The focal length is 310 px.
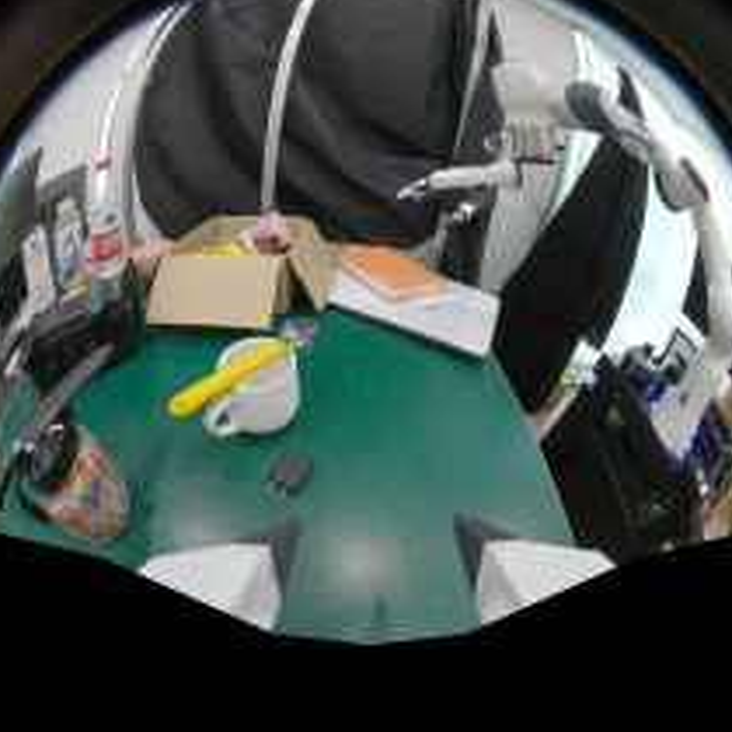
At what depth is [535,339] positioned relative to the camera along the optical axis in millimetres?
1156

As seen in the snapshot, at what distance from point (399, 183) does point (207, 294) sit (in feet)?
1.932

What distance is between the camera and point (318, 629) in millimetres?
187

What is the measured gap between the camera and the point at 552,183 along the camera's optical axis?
0.959m

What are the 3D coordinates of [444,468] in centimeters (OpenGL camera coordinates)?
(9.3, -12.2, -34.0)

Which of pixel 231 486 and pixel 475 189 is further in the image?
pixel 475 189

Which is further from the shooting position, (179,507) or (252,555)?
(179,507)

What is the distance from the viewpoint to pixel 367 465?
33.3cm

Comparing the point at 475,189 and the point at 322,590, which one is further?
the point at 475,189

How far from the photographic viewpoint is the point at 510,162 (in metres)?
0.341

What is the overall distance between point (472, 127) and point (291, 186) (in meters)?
0.484

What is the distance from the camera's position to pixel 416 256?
32.59 inches

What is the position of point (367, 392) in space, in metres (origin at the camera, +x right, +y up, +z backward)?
(0.002, -0.036, -0.424)

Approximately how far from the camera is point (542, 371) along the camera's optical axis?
1163mm

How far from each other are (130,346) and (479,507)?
1.826 ft

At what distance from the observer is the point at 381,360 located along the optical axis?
1.576 ft

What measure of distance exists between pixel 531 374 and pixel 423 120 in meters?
1.092

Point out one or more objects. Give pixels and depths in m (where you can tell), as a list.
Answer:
- green worktop [416,451]: 0.356 m
- small black adapter [291,472]: 0.293 m
- wrench [242,371]: 0.286 m
- patterned cup [85,489]
- orange book [392,273]: 0.629 m
- white mug [259,392]: 0.285 m
